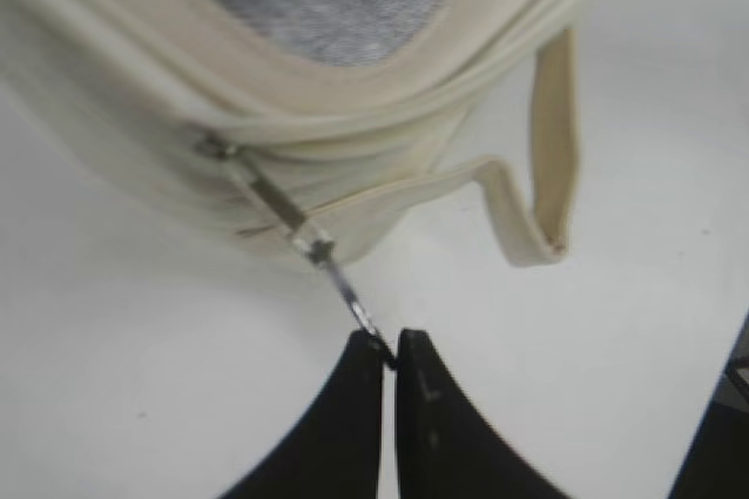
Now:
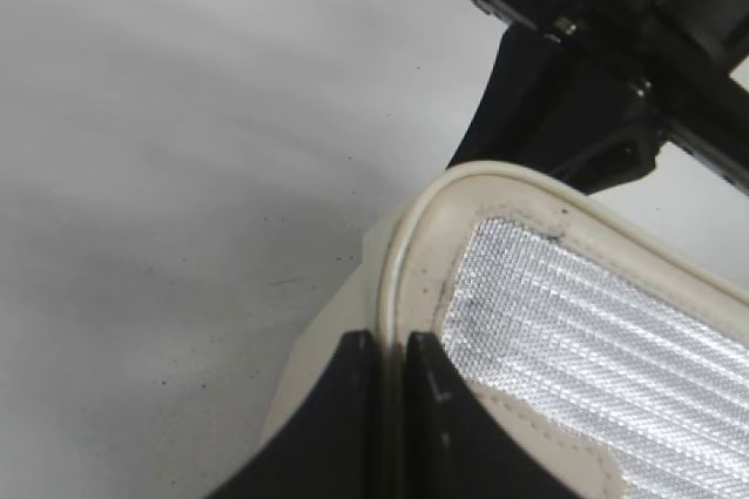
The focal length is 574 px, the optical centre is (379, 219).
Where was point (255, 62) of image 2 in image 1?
out of view
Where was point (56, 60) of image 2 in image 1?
out of view
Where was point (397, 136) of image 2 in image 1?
out of view
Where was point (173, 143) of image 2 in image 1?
out of view
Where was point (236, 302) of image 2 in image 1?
out of view
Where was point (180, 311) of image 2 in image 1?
out of view
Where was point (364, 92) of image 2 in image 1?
out of view
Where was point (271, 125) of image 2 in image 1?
out of view
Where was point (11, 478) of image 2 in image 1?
out of view
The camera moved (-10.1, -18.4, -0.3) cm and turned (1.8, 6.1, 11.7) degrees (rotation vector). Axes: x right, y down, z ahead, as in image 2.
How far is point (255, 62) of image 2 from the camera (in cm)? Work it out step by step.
Same point in image 1: out of view, so can't triangulate
Estimated depth ≈ 27.9 cm
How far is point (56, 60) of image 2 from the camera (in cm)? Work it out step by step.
Same point in image 1: out of view, so can't triangulate
Estimated depth ≈ 25.2 cm
